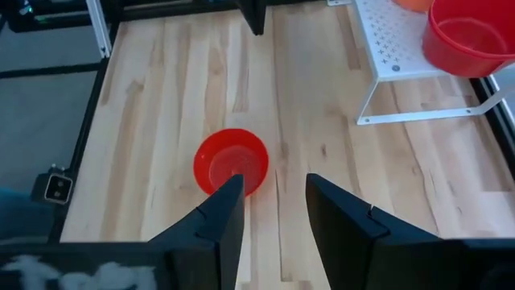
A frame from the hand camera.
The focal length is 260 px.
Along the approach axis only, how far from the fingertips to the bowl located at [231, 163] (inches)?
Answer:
That'd be 12.3 in.
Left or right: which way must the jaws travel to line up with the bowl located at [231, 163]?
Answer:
Pretty sure it's left.
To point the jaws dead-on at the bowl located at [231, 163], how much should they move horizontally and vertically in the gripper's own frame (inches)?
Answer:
Move the gripper 2.1 in left and 5.3 in down.
